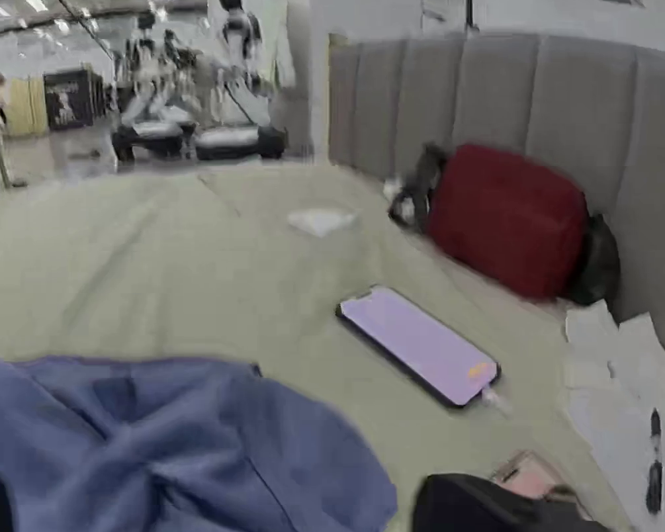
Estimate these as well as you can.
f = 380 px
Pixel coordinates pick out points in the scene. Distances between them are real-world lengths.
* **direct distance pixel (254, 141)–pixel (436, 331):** 2.644 meters
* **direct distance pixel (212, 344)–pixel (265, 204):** 0.401 meters
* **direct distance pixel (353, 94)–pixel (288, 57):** 2.810 meters
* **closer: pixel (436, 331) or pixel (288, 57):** pixel (436, 331)
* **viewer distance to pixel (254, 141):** 2.717 meters
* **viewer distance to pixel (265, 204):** 0.666 meters
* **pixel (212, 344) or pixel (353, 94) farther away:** pixel (353, 94)
